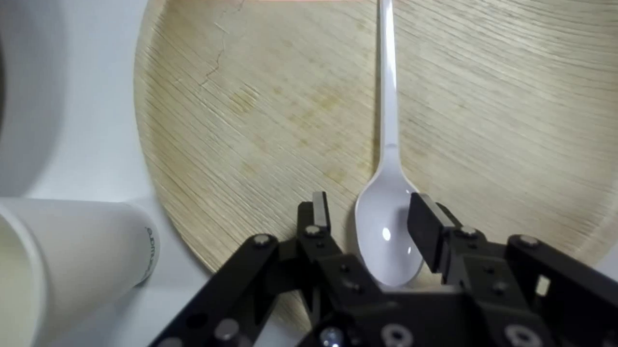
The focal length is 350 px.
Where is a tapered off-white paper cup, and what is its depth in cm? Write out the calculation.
Position in the image: (91, 241)
Opposite edges: (79, 201), (79, 320)
Size in the image = 320 - 201 = 119 px
Physical size ~ 5.6 cm
Distance = focal length * physical size / size in the image = 350 * 5.6 / 119 = 16.5 cm
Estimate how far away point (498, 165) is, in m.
0.184
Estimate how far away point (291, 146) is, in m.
0.199
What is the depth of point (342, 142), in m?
0.196
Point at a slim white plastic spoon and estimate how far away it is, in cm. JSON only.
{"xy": [390, 154], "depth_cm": 18.9}
